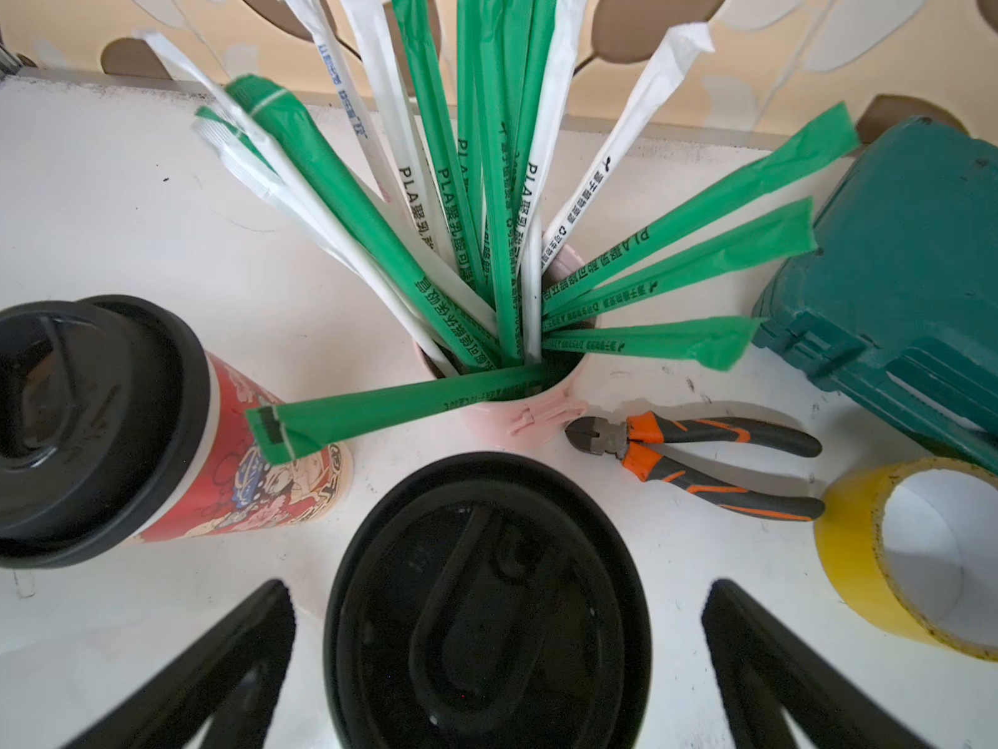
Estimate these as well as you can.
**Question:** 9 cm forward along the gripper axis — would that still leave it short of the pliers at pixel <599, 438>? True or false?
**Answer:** true

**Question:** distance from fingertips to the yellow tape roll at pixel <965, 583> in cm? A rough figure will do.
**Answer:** 32 cm away.

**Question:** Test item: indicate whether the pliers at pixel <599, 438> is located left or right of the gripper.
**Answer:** For the pliers at pixel <599, 438>, it's right.

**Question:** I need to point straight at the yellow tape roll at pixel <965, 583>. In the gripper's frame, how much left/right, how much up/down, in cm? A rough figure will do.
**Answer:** Shift 28 cm to the right and 13 cm down.

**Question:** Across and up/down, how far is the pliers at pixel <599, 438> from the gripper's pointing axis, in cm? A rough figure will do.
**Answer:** In the end effector's frame, pointing the fingers straight at the pliers at pixel <599, 438> calls for a shift of 7 cm to the right and 8 cm down.

